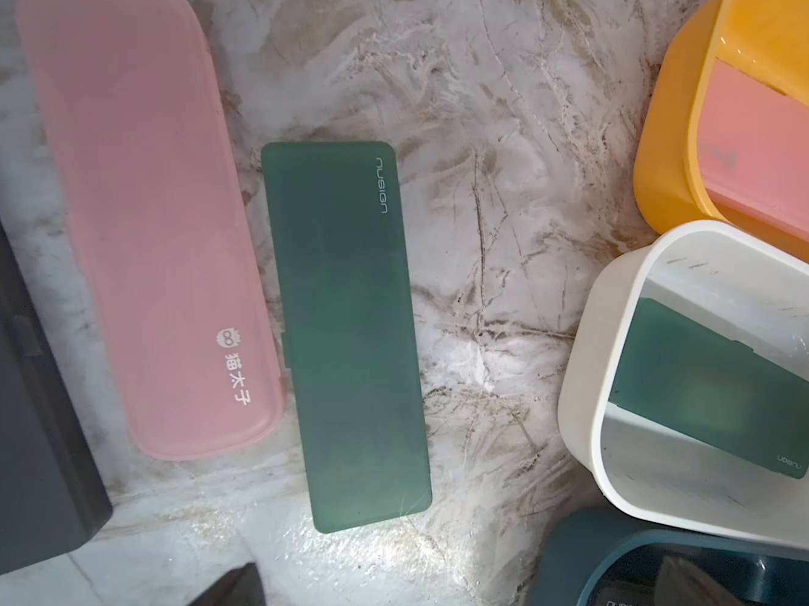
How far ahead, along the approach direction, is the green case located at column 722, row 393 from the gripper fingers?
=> 7.5 inches
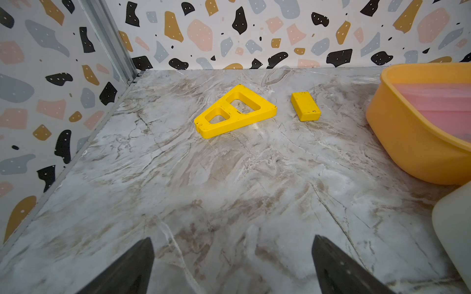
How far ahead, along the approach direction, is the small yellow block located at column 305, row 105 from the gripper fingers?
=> 8.3 inches
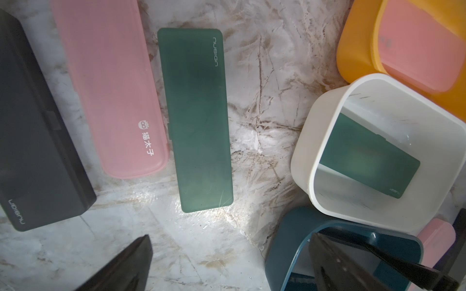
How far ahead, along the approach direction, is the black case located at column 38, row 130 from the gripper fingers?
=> 3.4 inches
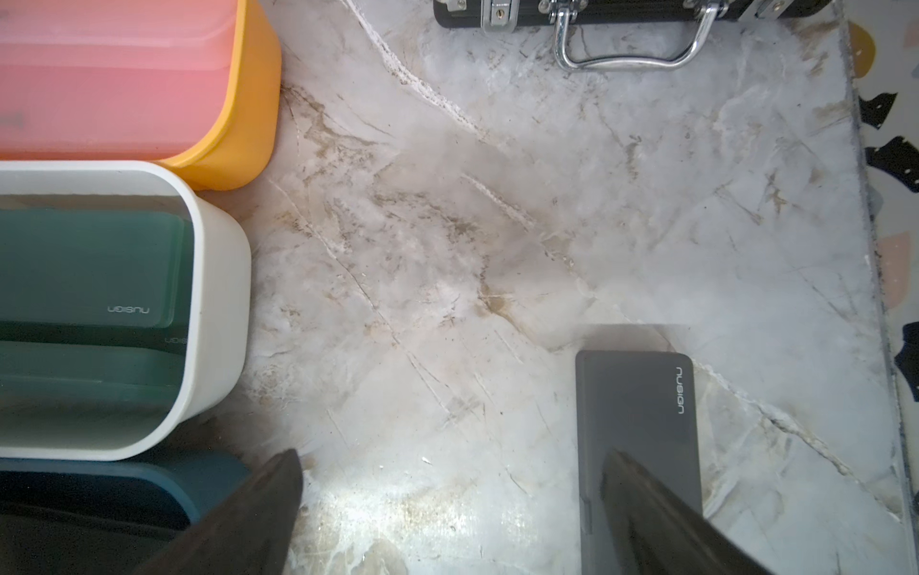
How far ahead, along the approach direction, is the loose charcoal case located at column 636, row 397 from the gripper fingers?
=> 3.7 inches
